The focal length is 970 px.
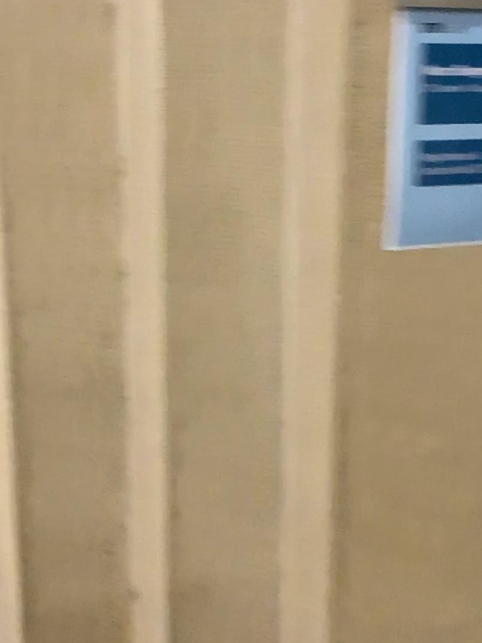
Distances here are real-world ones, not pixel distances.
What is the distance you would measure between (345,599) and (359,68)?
685 mm

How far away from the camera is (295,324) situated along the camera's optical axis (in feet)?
4.24

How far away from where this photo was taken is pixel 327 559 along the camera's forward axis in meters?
1.27

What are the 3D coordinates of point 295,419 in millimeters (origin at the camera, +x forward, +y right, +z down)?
(1335, 76, 135)

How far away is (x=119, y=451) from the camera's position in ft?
4.92

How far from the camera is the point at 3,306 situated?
142 cm

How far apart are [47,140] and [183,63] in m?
0.25

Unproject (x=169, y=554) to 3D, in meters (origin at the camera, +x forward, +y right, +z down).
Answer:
(1.38, -0.10, 0.33)

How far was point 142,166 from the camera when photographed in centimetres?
131

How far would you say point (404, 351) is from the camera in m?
1.22

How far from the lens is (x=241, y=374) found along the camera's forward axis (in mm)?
1324

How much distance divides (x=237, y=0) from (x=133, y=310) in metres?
0.47

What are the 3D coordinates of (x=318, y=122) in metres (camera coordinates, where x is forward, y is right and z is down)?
(1.19, 0.10, -0.25)

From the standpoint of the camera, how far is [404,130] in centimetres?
114

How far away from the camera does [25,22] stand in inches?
50.9

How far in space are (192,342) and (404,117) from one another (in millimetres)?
408
